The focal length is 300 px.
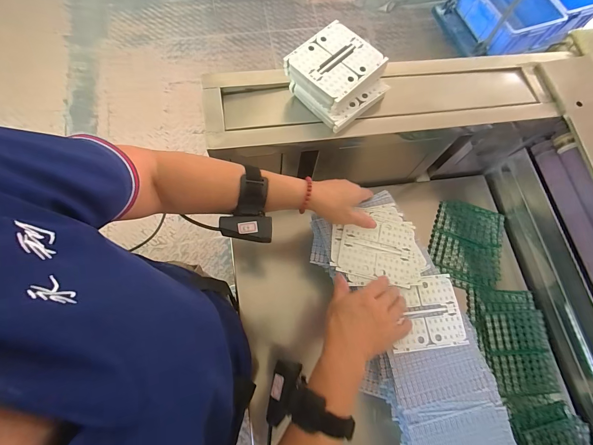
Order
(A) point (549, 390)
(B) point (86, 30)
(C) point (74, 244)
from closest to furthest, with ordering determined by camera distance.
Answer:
(C) point (74, 244) → (A) point (549, 390) → (B) point (86, 30)

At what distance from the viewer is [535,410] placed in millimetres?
537

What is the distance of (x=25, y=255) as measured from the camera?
7.12 inches

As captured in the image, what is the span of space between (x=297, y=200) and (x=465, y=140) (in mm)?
358

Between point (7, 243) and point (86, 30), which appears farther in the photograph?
point (86, 30)

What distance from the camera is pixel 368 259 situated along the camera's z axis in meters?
0.474

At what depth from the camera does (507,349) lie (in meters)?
0.558

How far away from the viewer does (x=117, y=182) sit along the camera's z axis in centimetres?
29.1

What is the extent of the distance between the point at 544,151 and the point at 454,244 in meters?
0.235

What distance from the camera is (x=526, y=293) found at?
2.001 feet

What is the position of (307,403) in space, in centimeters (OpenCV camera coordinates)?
(1.2, 19.4, 32.2)

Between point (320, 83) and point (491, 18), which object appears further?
point (491, 18)

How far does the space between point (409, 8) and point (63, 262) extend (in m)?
2.344

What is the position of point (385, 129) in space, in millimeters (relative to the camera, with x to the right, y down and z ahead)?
(142, -148, 479)

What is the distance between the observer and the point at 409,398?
16.33 inches

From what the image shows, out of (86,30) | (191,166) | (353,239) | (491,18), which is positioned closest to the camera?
(191,166)

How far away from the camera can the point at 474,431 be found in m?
0.410

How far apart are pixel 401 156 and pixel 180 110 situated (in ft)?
4.695

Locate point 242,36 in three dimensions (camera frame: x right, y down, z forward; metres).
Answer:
(-0.323, -1.119, 1.795)

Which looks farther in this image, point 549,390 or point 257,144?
point 549,390

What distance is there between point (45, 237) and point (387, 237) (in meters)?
0.428

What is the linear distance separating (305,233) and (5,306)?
0.618 metres

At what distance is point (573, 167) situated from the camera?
0.533 metres
